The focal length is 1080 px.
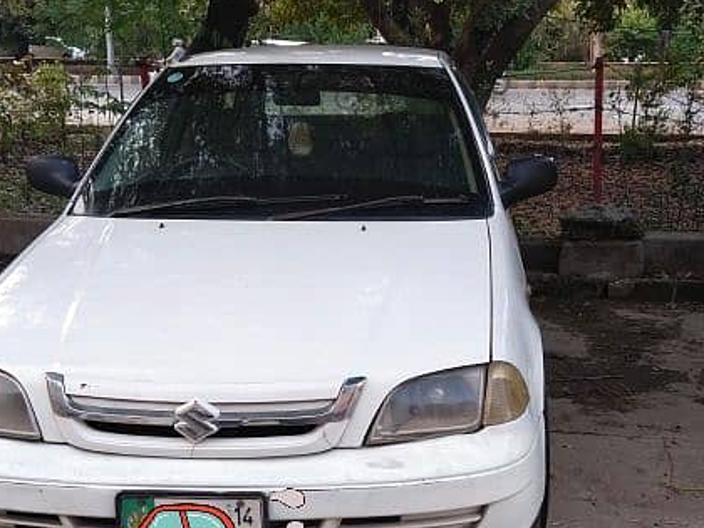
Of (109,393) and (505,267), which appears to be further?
(505,267)

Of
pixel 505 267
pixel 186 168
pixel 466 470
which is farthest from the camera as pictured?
pixel 186 168

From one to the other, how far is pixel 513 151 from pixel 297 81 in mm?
6504

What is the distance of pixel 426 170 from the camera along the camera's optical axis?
407cm

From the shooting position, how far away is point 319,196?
13.0 ft

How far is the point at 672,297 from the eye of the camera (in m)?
6.64

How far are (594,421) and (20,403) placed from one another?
2.74m

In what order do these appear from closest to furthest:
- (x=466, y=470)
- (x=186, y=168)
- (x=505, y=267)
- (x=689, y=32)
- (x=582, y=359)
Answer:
(x=466, y=470) < (x=505, y=267) < (x=186, y=168) < (x=582, y=359) < (x=689, y=32)

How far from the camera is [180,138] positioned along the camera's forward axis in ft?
14.1

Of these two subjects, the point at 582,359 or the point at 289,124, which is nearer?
the point at 289,124

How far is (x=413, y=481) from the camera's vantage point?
2.73 meters

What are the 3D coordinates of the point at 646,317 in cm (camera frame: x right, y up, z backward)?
(175, -32, -635)

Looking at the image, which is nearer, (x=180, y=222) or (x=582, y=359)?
(x=180, y=222)

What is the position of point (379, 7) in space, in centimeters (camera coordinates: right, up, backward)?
(21, 194, -822)

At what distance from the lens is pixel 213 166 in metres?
4.15

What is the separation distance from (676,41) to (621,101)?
58 centimetres

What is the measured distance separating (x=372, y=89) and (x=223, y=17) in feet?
13.4

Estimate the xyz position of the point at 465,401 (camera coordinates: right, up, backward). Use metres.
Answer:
(0.30, -0.37, -2.87)

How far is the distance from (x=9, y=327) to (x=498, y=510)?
1.47m

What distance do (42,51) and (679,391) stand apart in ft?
40.4

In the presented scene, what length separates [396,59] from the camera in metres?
4.63

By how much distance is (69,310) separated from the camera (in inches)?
124

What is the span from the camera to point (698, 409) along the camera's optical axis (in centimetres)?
492
